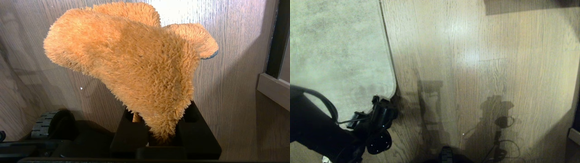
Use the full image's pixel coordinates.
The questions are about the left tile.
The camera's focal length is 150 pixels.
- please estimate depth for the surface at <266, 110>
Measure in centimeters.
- Its depth is about 51.2 cm.
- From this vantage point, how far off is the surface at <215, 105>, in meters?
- I'd estimate 0.500 m.
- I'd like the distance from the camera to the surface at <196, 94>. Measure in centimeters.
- Close to 48.5 cm.
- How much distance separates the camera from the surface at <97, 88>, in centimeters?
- It's 46.6 cm away.
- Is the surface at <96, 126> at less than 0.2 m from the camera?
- No.
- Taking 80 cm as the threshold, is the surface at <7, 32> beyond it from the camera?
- No.
